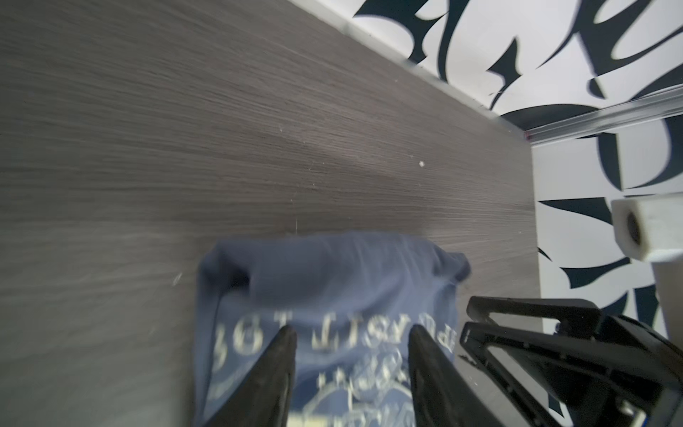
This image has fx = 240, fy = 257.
### Hey, which is nearer the camera, the spot at 480,231 or the spot at 434,202? Reply in plain English.
The closer one is the spot at 434,202.

### The spot at 327,140 or the spot at 586,153, farther from camera? Reply in plain English.
The spot at 586,153, it's more distant.

### Would you say the spot at 191,138 or the spot at 597,226 is farther from the camera? Reply in plain English.
That would be the spot at 597,226.

### What is the distance between the spot at 191,138 and the spot at 597,226, measured point to point, in centimetres? Reply in plain English.
I get 71.1cm.

### The spot at 90,409 is how far from the camera, in centimetres? Reply in plain English.
12.3cm or so.

